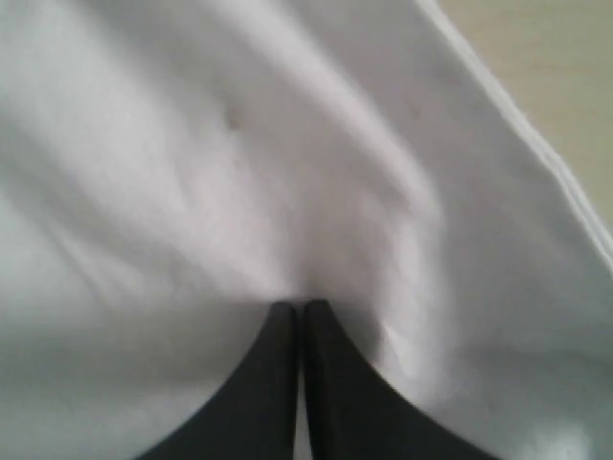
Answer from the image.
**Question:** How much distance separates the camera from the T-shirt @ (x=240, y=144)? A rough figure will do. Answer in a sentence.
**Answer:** It's roughly 11cm from the lens.

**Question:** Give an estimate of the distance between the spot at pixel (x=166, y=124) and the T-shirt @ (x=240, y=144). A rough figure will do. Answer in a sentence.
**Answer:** My estimate is 2cm.

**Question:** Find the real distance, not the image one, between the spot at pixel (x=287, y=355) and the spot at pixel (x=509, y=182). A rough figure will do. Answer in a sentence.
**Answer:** The distance is about 7cm.

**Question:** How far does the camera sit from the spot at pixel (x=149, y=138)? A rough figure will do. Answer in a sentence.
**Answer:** Its depth is about 11cm.

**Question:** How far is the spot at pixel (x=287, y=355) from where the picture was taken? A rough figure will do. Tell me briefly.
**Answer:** Maybe 9cm.

